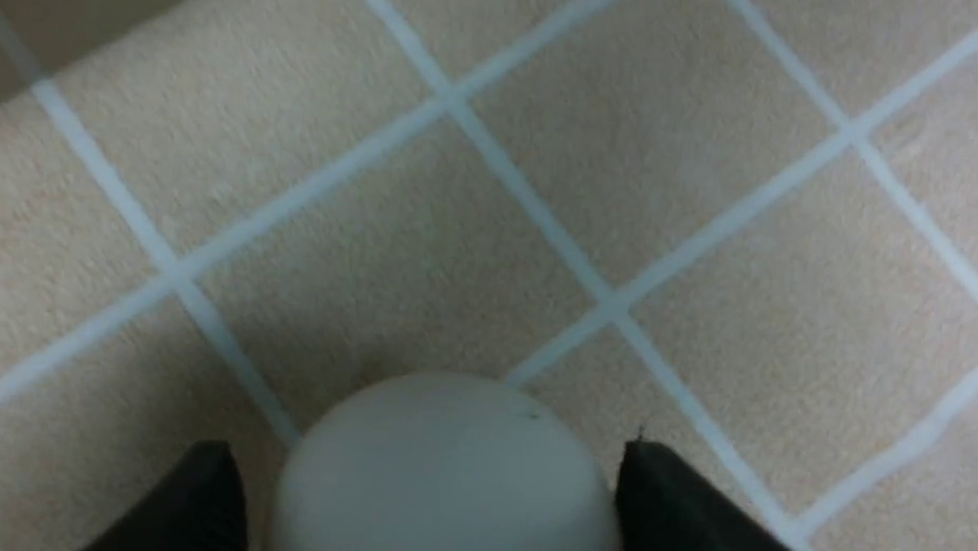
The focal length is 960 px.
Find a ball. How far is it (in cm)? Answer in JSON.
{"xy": [441, 540], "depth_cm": 9.6}
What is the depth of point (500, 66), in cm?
14.7
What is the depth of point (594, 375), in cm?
13.6
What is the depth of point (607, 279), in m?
0.140
